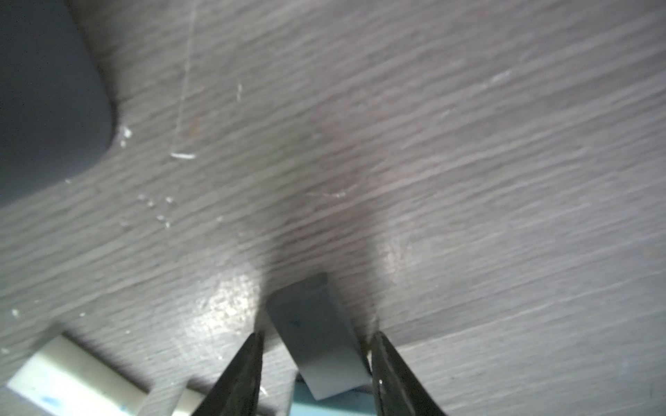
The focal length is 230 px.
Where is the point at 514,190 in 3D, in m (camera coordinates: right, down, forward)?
(0.064, -0.006, 0.078)

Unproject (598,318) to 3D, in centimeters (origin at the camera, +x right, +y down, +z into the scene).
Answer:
(10.9, 4.0, 9.2)

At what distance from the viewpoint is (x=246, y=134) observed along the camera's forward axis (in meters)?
0.073

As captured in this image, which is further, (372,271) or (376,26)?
(372,271)

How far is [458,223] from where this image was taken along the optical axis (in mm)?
81

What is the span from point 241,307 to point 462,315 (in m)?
0.087

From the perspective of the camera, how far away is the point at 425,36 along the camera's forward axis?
0.214 feet

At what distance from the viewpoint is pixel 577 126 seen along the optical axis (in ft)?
0.235

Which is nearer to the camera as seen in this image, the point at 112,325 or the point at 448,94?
the point at 448,94

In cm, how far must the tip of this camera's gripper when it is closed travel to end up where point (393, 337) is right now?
2.9

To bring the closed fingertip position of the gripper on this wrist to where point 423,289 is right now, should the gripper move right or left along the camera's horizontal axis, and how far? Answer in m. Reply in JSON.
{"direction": "right", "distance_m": 0.038}

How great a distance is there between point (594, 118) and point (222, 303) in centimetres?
13.7

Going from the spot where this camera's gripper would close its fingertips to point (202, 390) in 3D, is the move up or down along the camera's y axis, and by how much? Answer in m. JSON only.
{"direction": "down", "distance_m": 0.026}

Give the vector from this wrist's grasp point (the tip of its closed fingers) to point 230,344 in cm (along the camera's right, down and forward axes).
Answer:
(-3.8, 0.2, 0.2)

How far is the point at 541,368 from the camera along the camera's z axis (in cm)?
10.0

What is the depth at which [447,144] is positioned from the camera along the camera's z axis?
0.074 metres

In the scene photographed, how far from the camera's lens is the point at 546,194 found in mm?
78

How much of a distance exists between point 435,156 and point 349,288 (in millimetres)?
53

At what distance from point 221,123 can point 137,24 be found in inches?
1.24

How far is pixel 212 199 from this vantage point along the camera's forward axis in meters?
0.079

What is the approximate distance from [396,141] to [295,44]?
0.040 meters

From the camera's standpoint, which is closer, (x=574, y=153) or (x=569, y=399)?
(x=574, y=153)

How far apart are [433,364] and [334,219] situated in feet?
0.246

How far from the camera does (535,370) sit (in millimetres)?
100

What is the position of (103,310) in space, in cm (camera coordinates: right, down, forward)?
(-8.7, 3.7, 9.2)
